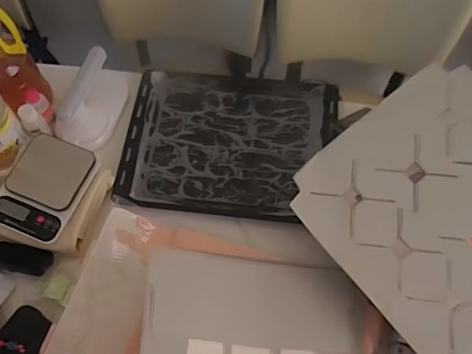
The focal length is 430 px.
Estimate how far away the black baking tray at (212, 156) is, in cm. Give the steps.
Edge pixels: (132, 113), (335, 136)
True span ≈ 39.1 cm
Span in pixels = √((335 - 132)² + (136 - 113)²) = 204 px
Depth = focal length × true span / span in pixels = 430 × 39.1 / 204 = 82.4 cm
